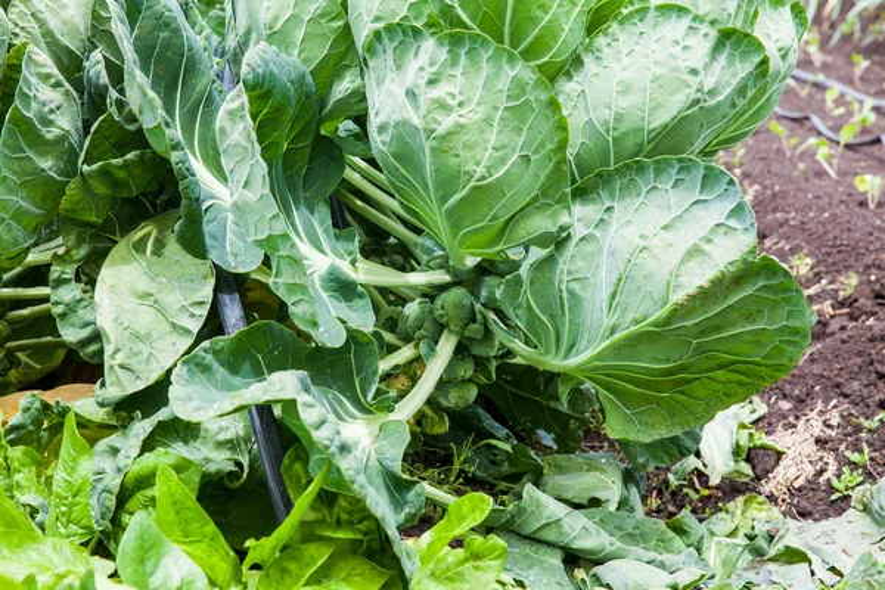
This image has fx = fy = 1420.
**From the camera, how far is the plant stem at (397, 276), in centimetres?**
Somewhere near 147.7 centimetres.

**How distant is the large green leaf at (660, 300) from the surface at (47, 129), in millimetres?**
They're about 615 millimetres apart.

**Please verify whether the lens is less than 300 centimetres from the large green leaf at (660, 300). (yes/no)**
Yes

